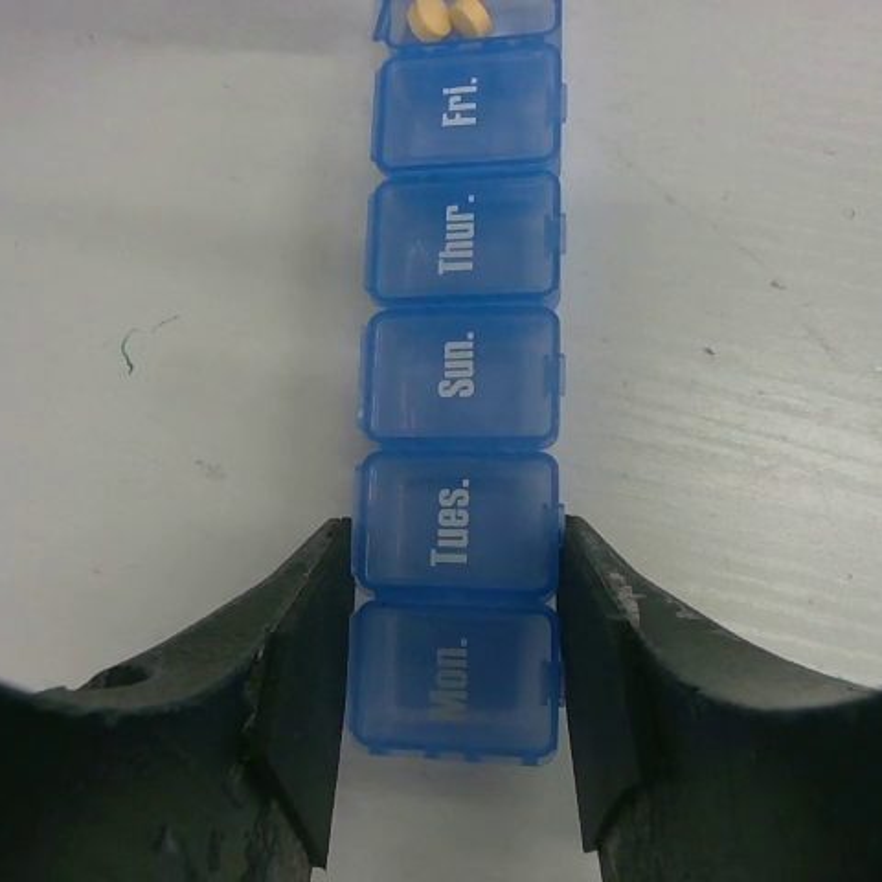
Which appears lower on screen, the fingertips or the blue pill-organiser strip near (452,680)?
the blue pill-organiser strip near (452,680)

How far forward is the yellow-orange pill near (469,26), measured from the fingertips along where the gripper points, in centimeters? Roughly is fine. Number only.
9

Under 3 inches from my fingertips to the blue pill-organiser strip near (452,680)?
yes

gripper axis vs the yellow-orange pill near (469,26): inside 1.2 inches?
no

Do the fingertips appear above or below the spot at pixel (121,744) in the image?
above

